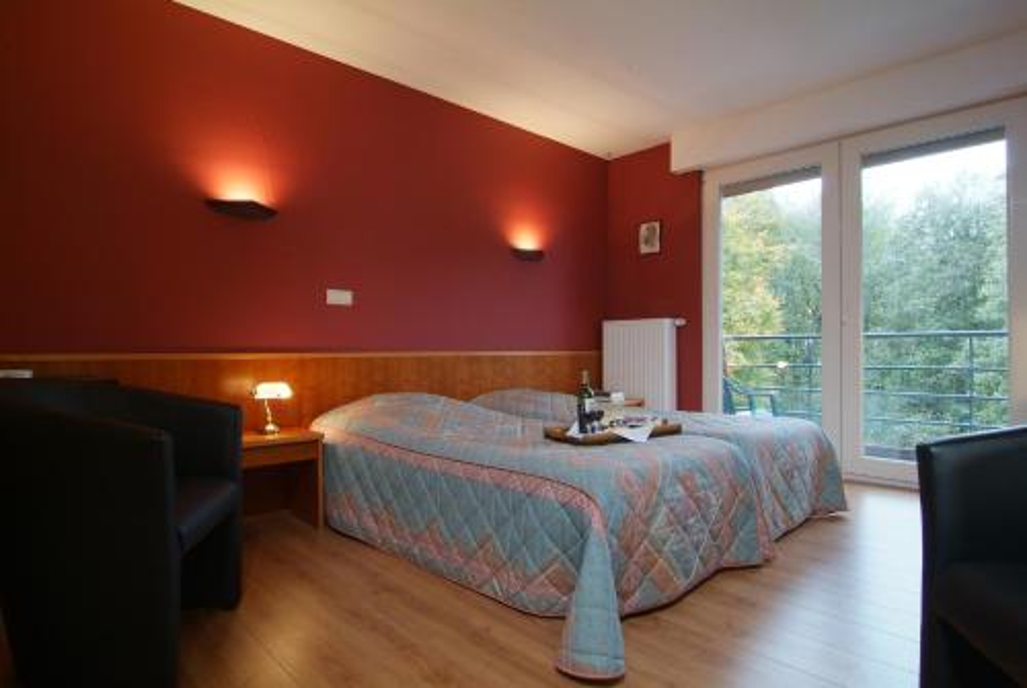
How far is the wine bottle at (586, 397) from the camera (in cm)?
239.5
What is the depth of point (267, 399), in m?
2.795
